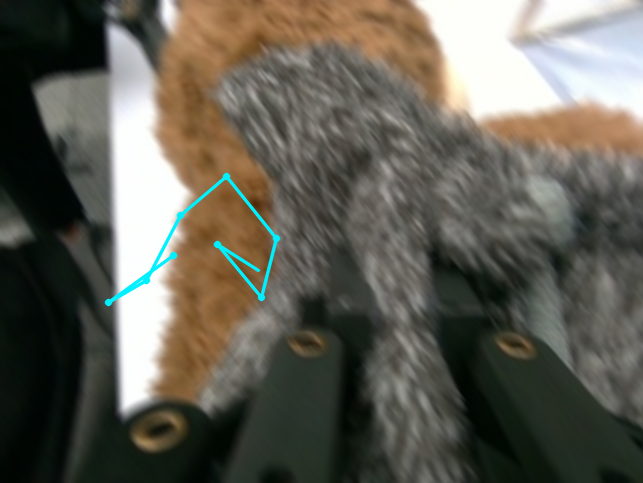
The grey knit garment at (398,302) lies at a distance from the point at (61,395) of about 12 inches.
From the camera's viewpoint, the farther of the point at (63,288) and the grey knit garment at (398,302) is the point at (63,288).
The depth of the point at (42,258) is 16 inches.
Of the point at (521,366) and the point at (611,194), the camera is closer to the point at (521,366).
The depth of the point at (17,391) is 11 inches.
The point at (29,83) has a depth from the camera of 17 inches.
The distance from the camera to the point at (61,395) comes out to 12 inches.
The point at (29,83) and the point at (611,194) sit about 19 inches from each other.
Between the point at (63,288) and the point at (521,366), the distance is 15 inches.
